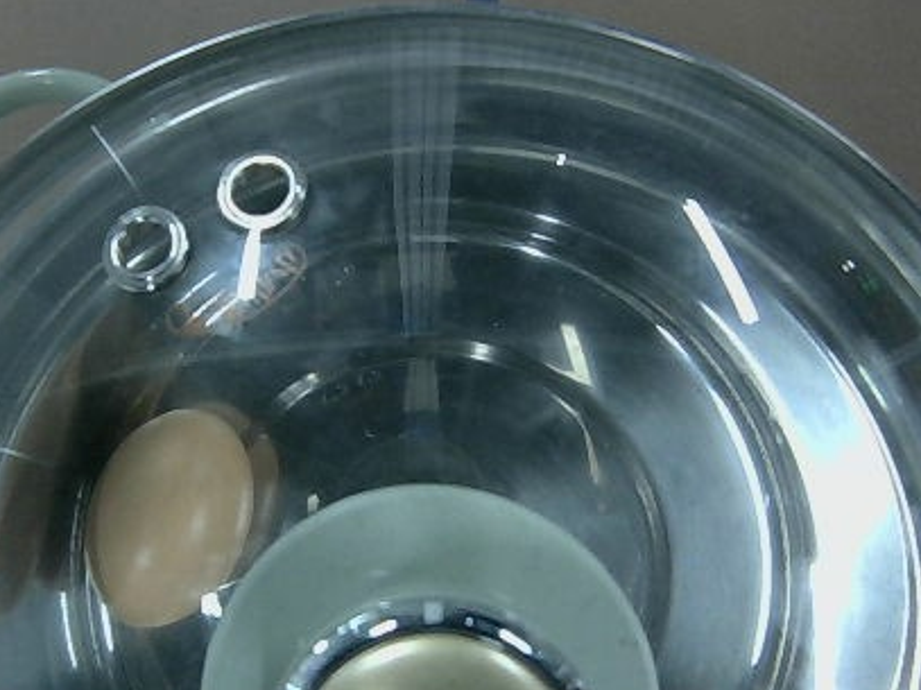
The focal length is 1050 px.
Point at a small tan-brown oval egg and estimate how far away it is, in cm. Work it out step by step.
Pixel: (170, 512)
Opposite edges: (169, 412), (169, 623)
Span in pixels = 623 - 412 = 211 px
True span ≈ 5.4 cm
Depth = focal length × true span / span in pixels = 1050 × 5.4 / 211 = 26.9 cm
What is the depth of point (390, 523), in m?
0.157
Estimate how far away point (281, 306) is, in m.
0.251
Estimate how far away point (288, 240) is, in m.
0.229
